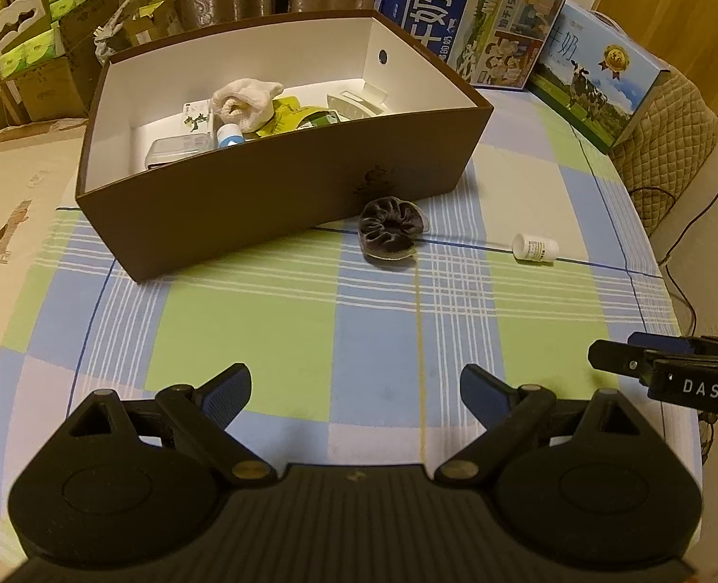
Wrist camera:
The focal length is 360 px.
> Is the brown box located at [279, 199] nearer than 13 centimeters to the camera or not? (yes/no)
No.
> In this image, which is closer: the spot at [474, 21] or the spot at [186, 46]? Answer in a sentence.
The spot at [186, 46] is closest.
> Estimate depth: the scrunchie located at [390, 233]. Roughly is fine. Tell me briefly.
29 centimeters or so.
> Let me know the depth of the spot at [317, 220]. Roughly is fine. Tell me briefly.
Depth: 31 centimeters.
